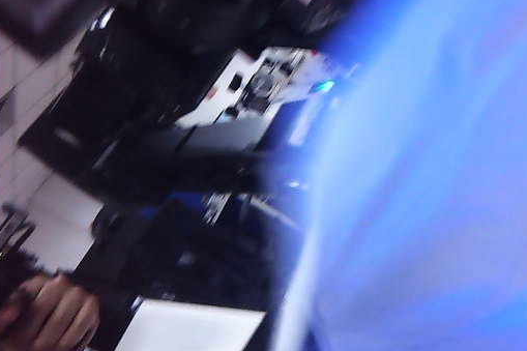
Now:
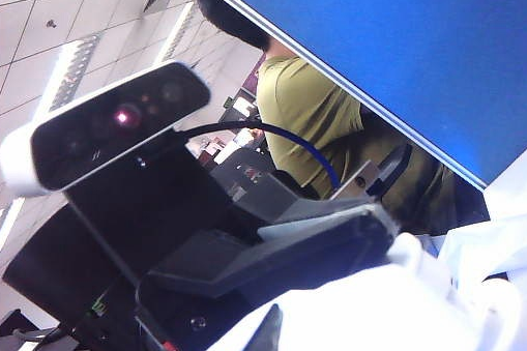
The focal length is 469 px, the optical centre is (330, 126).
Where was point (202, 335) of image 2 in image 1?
moved
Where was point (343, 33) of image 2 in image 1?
out of view
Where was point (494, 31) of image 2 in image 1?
out of view
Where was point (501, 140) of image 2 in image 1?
out of view
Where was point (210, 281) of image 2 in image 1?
moved
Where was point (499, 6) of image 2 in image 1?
out of view
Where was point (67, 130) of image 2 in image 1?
moved
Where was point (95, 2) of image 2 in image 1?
out of view
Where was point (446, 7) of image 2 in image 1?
out of view
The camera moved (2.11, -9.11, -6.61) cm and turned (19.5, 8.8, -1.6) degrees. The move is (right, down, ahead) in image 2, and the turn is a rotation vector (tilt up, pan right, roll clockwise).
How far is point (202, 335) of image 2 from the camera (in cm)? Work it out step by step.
In image 1: it moved, so can't triangulate
Depth ≈ 15.4 cm
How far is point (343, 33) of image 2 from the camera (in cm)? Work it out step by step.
In image 1: out of view, so can't triangulate
Depth ≈ 42.7 cm
